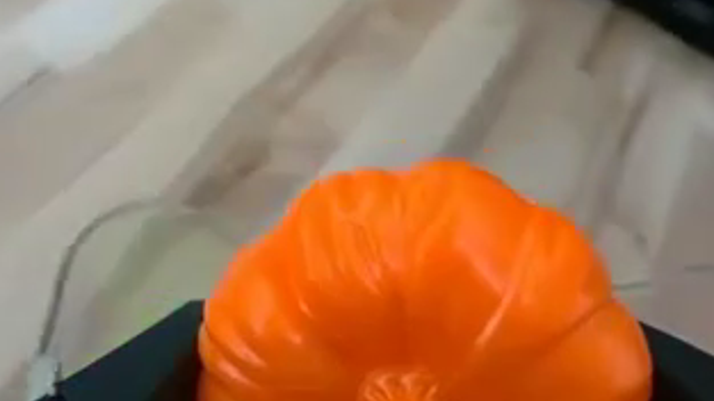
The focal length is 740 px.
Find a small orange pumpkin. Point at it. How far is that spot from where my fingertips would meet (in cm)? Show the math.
Where the fingertips would meet: at (394, 335), depth ~ 11.0 cm
Small orange pumpkin: at (423, 399), depth ~ 7.6 cm
Ahead = object depth - fingertip depth = 7.6 - 11.0 = -3.4 cm
Right of the fingertips ~ 0.0 cm
Down from the fingertips ~ 0.1 cm
Straight-line distance = sqrt(ahead**2 + right**2 + down**2) = sqrt((-3.4)**2 + 0.0**2 + 0.1**2) = 3.4 cm
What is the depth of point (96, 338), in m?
0.30
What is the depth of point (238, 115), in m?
0.39
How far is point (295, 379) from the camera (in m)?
0.08
